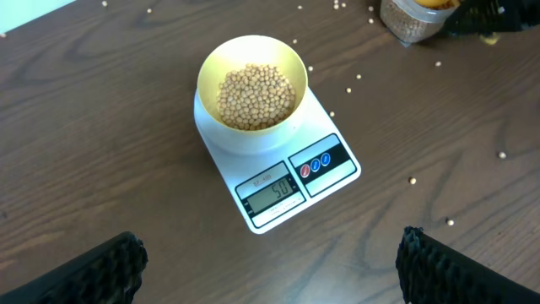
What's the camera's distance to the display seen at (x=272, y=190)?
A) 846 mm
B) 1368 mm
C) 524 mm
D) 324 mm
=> D
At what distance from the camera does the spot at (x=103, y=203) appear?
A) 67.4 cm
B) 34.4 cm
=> B
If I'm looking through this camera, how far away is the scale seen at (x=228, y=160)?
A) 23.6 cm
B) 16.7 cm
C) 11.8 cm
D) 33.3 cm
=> D
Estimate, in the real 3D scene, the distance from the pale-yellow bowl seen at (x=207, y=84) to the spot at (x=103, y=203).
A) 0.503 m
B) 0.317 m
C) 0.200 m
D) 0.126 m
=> C
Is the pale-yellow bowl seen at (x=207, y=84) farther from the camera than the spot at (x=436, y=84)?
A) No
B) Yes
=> A
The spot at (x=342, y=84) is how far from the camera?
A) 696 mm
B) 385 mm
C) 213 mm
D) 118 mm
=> B
